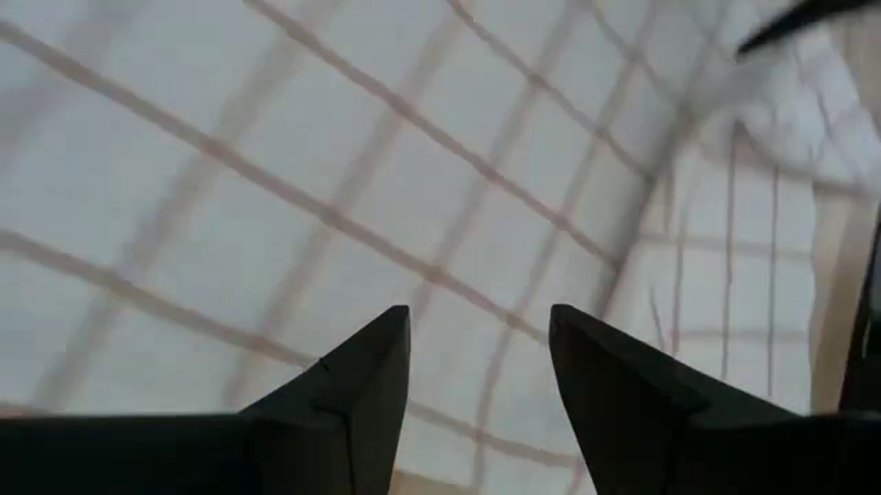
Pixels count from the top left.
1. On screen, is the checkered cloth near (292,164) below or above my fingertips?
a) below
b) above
b) above
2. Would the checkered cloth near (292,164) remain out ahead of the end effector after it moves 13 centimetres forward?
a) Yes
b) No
b) No
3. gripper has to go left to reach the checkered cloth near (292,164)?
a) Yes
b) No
a) Yes
